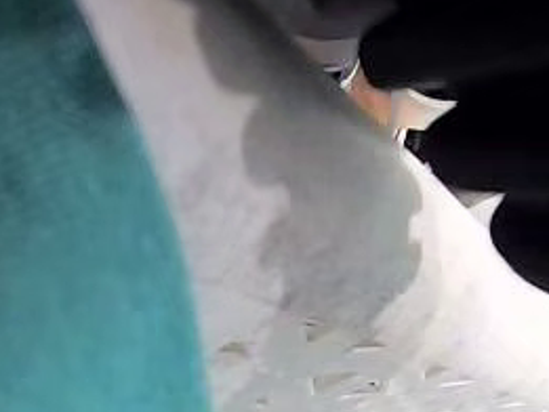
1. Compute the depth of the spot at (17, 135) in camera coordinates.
4.8 cm.
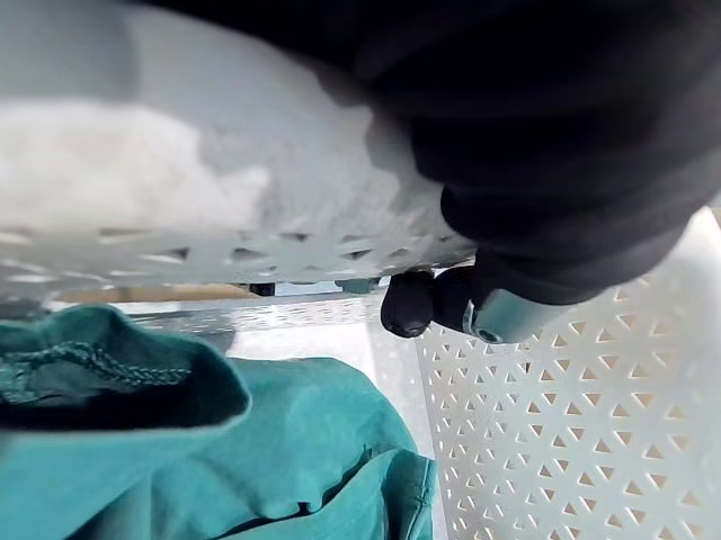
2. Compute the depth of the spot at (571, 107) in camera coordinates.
4.3 cm.
